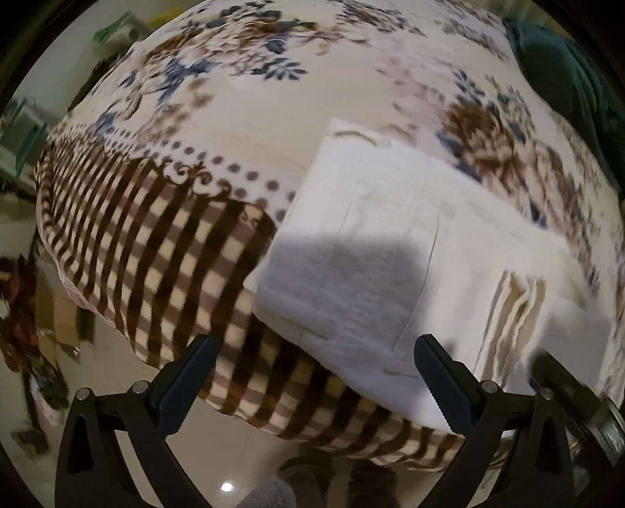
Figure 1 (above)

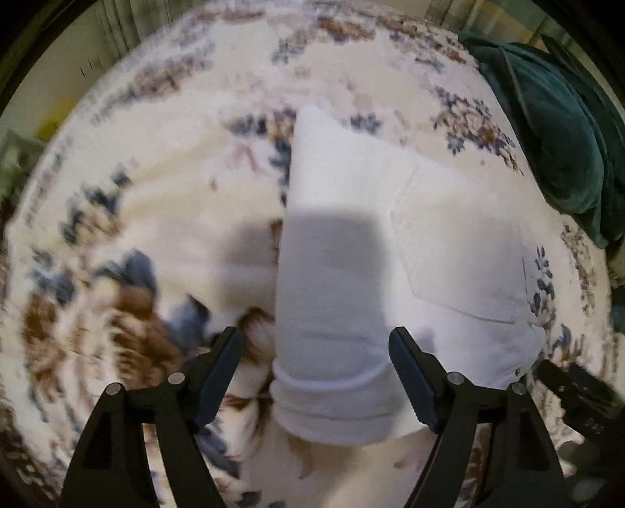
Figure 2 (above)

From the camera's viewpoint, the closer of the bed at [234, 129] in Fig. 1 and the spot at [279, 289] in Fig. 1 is the spot at [279, 289] in Fig. 1.
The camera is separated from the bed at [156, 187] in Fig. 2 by 7.6 inches.
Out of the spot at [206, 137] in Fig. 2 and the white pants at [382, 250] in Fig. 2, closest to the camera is the white pants at [382, 250] in Fig. 2.
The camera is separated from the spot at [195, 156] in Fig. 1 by 7.4 inches.
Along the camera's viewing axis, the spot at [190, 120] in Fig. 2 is 8.8 inches out.
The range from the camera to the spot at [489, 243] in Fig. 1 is 6.9 inches.
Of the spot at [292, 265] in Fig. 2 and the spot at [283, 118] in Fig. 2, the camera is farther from the spot at [283, 118] in Fig. 2.
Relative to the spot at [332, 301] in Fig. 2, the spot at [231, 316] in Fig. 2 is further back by 1.4 inches.
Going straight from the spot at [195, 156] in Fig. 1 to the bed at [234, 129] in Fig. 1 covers 1.8 inches.
